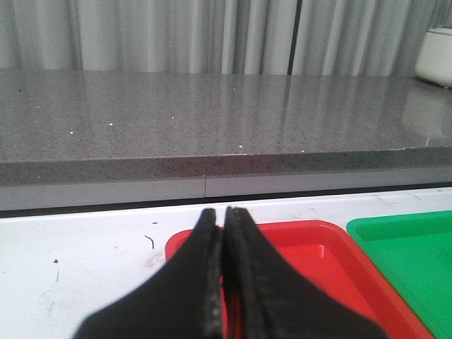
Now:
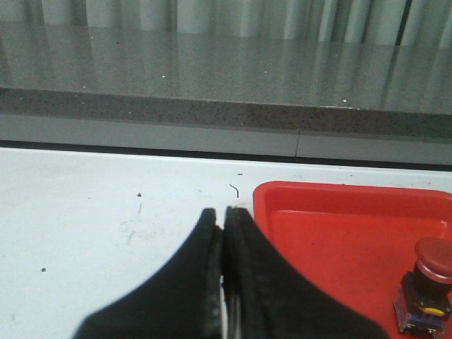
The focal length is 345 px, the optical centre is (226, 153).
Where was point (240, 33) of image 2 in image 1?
[148, 66]
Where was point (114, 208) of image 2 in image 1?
[31, 280]
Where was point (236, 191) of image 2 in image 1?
[152, 241]
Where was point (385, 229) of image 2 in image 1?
hidden
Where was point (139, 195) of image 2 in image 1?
[55, 261]
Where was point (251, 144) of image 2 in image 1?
[163, 192]
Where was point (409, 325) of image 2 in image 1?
out of view
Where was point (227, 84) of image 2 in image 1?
[136, 136]
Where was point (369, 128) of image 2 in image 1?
[262, 169]
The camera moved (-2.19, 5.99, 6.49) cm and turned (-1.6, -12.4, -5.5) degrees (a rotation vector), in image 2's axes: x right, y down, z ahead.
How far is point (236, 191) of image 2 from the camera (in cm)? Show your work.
Match in image 1: (152, 241)
Lens distortion: small
Corrected for the turn = (152, 241) rotated by (1.6, 12.4, 5.5) degrees = (221, 225)
Parallax in y = 225 - 191 = 34 px
Pixels from centre = 225 - 153 = 72 px
Depth = (focal length · move down - pixels from centre · move ahead) / parallax = (345 · 5.99 - 72 · 6.49) / 34 = (2066.55 - 467.28) / 34 = 1599.27 / 34 = 47.0 cm
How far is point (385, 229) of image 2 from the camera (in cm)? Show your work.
Match in image 1: hidden, so can't triangulate
Depth ≈ 41.0 cm
